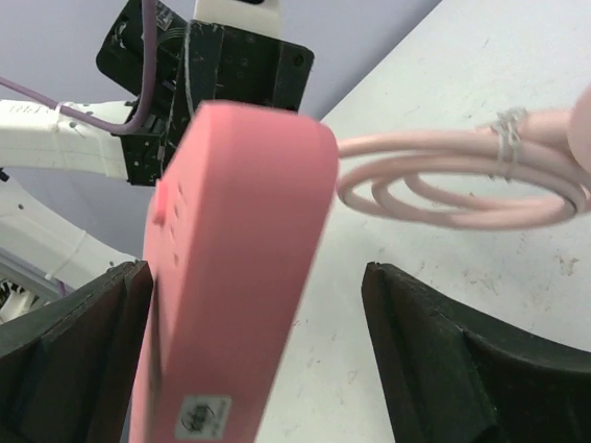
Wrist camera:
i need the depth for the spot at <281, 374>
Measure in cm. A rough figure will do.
50 cm
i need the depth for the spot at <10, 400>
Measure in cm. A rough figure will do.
6 cm
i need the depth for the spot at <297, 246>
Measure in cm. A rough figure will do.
11 cm
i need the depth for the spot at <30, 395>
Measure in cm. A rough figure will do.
7 cm
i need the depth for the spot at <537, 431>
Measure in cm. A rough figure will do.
6 cm
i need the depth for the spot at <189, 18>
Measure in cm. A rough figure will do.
69 cm
